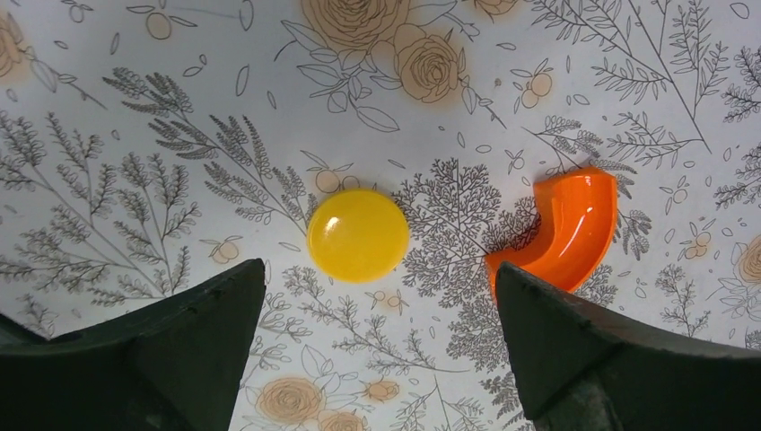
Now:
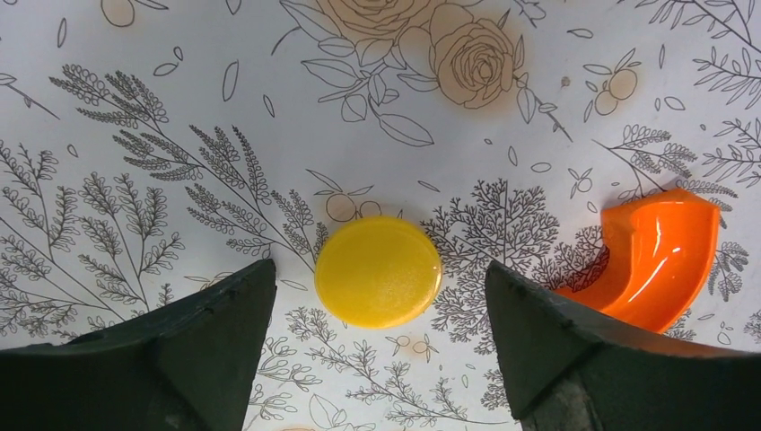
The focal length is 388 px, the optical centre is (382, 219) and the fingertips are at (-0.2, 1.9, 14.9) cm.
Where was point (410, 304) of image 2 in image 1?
[384, 263]
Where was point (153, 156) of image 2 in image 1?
[180, 139]
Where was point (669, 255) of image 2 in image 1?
[586, 219]
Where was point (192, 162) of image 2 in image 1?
[210, 144]
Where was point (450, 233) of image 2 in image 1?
[414, 203]
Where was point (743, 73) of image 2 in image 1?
[629, 77]
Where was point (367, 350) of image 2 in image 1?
[350, 304]
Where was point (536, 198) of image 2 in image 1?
[481, 174]
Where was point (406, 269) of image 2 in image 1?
[380, 233]
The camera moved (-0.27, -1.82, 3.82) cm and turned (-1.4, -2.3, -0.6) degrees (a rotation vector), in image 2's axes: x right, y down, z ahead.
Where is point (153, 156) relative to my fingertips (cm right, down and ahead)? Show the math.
Same point in image 1: (180, 139)
Lens distortion: small
Without the rotation = (180, 139) rotated by (1.4, 2.3, 0.6) degrees = (199, 129)
Shift in x = 199 − 153 = 46 px
Pixels from centre = 199 − 382 = -183 px
Depth = (focal length × move right − pixels from centre × move ahead) / shift = (388 × (-0.27) − (-183) × 3.82) / 46 = (-104.76 − (-699.06)) / 46 = 594.3 / 46 = 12.9 cm
Right of the camera = (x − centre x) × depth / focal length = (153 − 382) × 12.9 / 388 = -7.6 cm
Down from the camera = (y − centre y) × depth / focal length = (156 − 219) × 12.9 / 388 = -2.1 cm
From the fingertips = (right, down, depth) − fingertips = (-7.6, -2.1, 12.9) − (-0.2, 1.9, 14.9) = (-7.4, -4.0, -2.0) cm
Between the fingers? no
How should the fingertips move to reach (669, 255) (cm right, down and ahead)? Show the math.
Same point in image 1: (586, 219)
Lens distortion: small
Without the rotation = (586, 219) rotated by (1.4, 2.3, 0.6) degrees = (606, 212)
Shift in x = 606 − 669 = -63 px
Pixels from centre = 606 − 382 = 224 px
Depth = (focal length × move right − pixels from centre × move ahead) / shift = (388 × (-0.27) − 224 × 3.82) / (-63) = (-104.76 − 855.68) / (-63) = -960.44 / (-63) = 15.2 cm
Right of the camera ≈ 11.4 cm
Down from the camera ≈ 1.4 cm
From the fingertips = (right, down, depth) − fingertips = (11.4, 1.4, 15.2) − (-0.2, 1.9, 14.9) = (11.6, -0.5, 0.3) cm
Between the fingers? no
